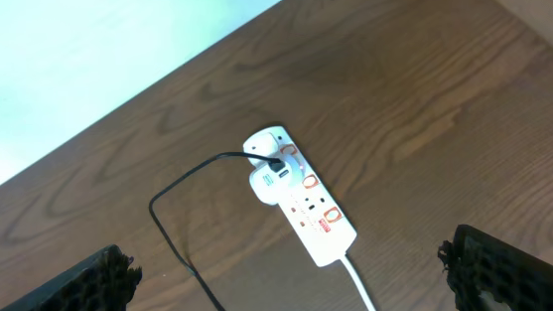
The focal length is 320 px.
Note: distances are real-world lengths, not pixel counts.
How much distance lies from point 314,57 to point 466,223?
0.33 metres

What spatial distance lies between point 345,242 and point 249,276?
141mm

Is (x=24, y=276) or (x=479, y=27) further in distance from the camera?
(x=24, y=276)

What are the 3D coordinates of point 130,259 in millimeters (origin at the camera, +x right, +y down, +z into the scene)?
(-222, 158, 491)

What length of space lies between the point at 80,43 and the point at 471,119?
56.3 centimetres

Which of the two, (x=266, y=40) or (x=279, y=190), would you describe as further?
(x=266, y=40)

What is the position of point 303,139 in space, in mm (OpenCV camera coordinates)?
(41, -24, 492)

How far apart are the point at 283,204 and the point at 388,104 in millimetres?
217

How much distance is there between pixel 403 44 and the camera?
50.3cm

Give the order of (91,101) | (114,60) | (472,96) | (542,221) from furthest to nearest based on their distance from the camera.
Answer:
(91,101), (114,60), (472,96), (542,221)

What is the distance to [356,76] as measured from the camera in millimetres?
504

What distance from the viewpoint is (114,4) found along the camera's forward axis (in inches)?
16.99

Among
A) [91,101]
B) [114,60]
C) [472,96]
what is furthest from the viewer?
[91,101]

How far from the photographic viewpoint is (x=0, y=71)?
0.42 metres

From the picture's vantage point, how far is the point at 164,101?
566 millimetres

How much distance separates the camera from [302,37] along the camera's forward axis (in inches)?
21.47

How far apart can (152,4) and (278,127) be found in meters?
0.26

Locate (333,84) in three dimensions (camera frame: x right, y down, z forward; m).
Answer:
(0.090, -0.112, 0.508)

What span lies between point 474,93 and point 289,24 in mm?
314

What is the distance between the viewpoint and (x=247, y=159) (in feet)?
1.64

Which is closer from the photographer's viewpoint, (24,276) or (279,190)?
(279,190)

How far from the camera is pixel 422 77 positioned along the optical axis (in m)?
0.48

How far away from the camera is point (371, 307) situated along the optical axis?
15.92 inches
